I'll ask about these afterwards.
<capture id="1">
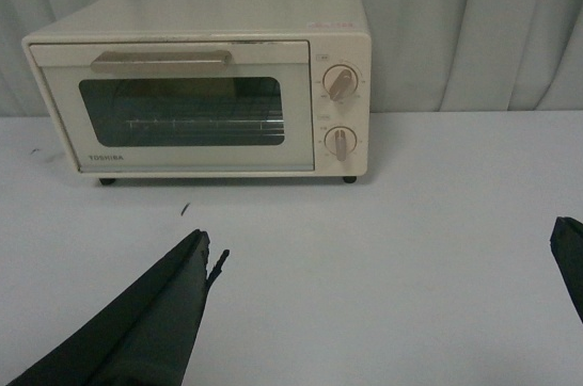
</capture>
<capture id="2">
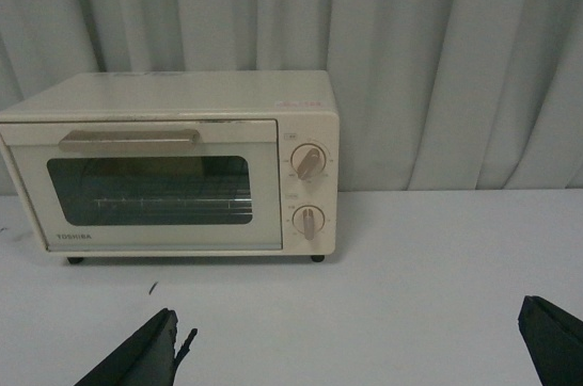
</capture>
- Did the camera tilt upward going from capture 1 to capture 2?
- yes
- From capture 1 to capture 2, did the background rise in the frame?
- no
